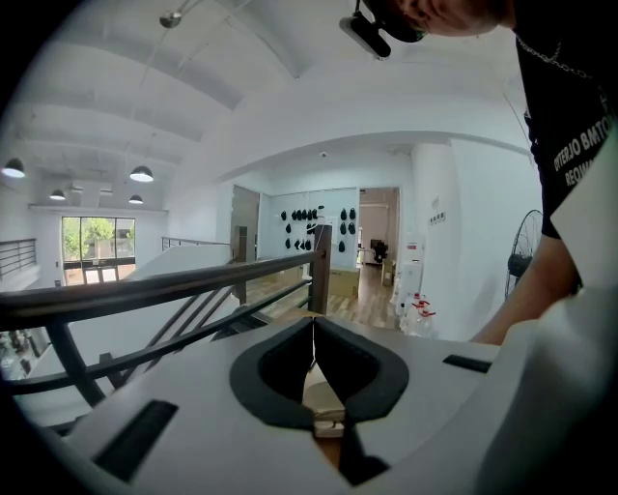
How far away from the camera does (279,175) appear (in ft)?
12.79

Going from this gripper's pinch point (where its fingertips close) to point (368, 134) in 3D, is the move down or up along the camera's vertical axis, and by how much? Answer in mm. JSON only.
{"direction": "up", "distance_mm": 1085}

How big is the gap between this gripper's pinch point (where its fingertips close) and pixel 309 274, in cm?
112.1

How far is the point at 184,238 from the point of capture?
3.16 meters

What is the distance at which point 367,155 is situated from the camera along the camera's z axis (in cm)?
289.1

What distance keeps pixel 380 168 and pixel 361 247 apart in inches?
127.81

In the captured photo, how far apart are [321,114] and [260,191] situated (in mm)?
2759

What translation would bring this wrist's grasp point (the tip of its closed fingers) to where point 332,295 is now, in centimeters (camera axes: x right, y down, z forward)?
(44.8, 94.4, 273.9)

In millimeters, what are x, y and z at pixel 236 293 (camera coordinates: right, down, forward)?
(-1195, 763, 2146)

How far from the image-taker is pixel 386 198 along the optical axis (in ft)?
15.77

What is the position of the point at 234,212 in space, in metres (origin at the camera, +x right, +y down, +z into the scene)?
(-1.772, -0.796, 3.131)

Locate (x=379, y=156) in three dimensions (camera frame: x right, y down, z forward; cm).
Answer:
(154.1, -202.1, 278.2)

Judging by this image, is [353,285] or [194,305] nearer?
[194,305]

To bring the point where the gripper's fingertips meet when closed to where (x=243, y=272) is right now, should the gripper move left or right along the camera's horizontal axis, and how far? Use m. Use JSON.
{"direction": "left", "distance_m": 0.289}

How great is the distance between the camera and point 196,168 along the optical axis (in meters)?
2.62

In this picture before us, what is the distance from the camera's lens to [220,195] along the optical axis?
2679mm

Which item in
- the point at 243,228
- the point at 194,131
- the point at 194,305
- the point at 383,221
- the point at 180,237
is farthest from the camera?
the point at 383,221

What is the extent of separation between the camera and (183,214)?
3.16m

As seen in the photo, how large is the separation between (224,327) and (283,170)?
418.6 centimetres

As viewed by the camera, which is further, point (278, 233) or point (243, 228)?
point (278, 233)

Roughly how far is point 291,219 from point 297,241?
60.1 cm

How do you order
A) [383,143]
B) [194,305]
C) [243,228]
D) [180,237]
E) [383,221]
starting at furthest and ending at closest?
1. [383,221]
2. [180,237]
3. [243,228]
4. [194,305]
5. [383,143]

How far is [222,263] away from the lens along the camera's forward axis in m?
1.94

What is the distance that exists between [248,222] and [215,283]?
3.43 meters

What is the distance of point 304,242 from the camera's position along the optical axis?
3622 mm

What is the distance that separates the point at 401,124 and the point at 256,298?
3115 millimetres

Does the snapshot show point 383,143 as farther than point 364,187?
No
